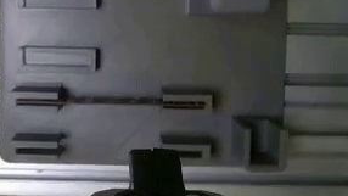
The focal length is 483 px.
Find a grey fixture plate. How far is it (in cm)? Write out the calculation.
Pixel: (139, 33)
Edge pixels: (0, 24), (285, 32)
Apparent size = sqrt((285 - 0)**2 + (32 - 24)**2) = 285 px
True size ~ 21.6 cm
Depth = focal length * true size / apparent size = 483 * 21.6 / 285 = 36.6 cm
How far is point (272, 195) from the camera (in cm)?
37.5
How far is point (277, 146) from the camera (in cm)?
33.7
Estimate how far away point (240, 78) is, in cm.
36.4
